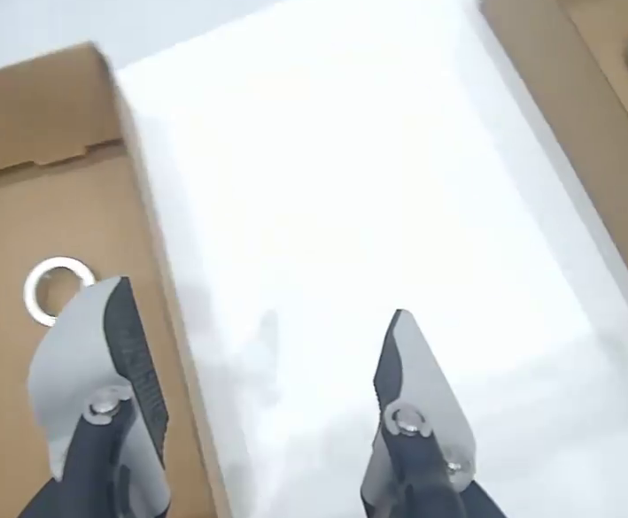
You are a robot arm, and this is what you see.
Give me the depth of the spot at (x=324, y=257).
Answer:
30.3 centimeters
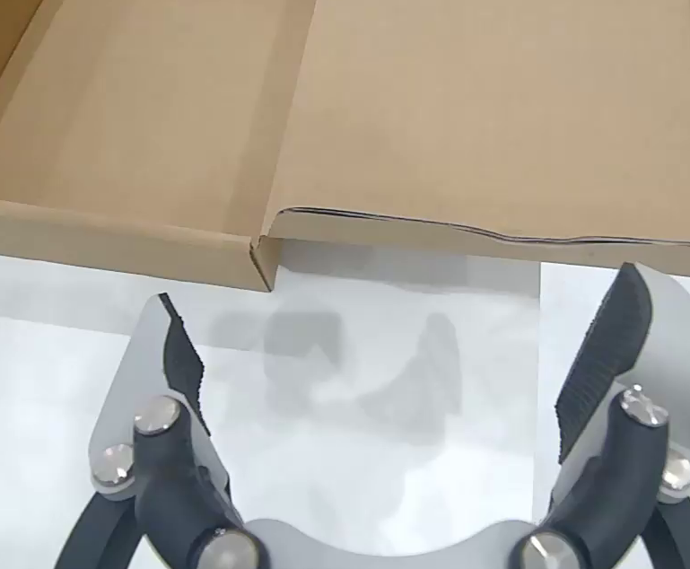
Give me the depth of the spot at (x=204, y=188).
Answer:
26.3 centimeters
